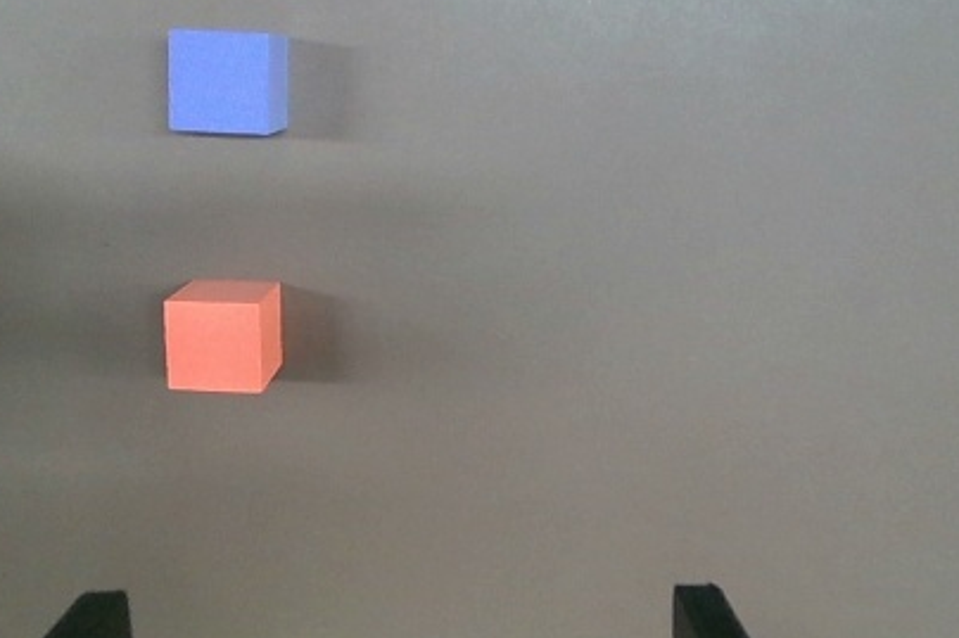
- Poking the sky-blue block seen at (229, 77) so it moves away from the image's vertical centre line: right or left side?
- right
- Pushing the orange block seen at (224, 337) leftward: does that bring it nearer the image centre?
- no
